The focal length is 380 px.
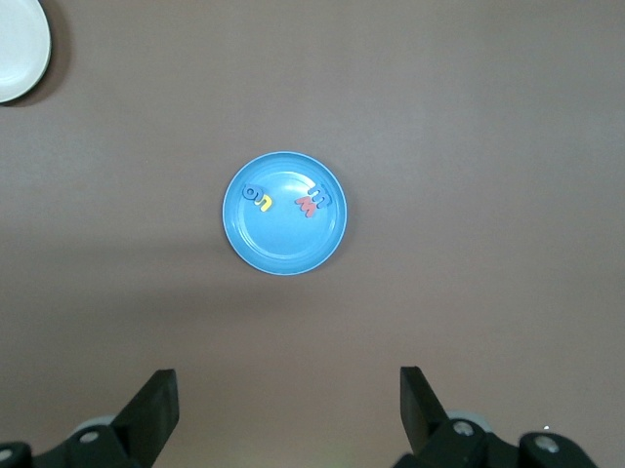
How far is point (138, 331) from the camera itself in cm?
64.2

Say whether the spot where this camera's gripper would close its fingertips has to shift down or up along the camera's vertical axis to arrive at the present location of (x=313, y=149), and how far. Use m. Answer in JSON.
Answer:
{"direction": "up", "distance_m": 0.199}

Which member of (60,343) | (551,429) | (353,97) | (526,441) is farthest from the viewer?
(551,429)

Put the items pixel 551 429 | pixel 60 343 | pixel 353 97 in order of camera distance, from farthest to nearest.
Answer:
pixel 551 429 > pixel 60 343 > pixel 353 97

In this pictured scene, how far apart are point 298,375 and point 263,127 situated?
42.6cm

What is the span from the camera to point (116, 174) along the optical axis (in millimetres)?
608

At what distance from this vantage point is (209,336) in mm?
646

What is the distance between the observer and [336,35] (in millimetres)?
589

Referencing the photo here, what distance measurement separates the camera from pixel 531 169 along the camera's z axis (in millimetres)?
623

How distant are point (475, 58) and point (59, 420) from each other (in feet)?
3.062

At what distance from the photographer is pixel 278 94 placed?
0.598 meters

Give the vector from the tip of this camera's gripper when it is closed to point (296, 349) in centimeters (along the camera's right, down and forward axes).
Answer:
(-2.1, 13.7, 48.9)

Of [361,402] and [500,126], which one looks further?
[361,402]

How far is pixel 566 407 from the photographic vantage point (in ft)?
2.228

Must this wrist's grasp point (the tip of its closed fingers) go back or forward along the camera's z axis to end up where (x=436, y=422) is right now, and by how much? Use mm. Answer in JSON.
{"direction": "back", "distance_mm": 51}

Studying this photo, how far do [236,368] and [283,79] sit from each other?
0.489 meters

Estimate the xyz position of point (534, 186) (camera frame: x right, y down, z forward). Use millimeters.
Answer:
(368, -82, 627)

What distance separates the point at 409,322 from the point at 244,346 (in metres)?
0.288

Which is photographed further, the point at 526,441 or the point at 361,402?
the point at 361,402

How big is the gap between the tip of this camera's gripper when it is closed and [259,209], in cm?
47.0

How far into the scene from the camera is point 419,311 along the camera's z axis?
0.650m

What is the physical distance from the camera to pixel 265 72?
0.594 metres

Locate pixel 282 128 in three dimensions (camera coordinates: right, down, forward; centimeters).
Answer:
(-5.1, -17.2, 60.5)

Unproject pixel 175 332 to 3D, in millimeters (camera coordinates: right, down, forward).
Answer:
(-238, 167, 644)

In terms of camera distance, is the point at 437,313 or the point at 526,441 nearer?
the point at 526,441

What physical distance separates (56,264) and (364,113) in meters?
0.566

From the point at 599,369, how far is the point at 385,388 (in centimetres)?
38.7
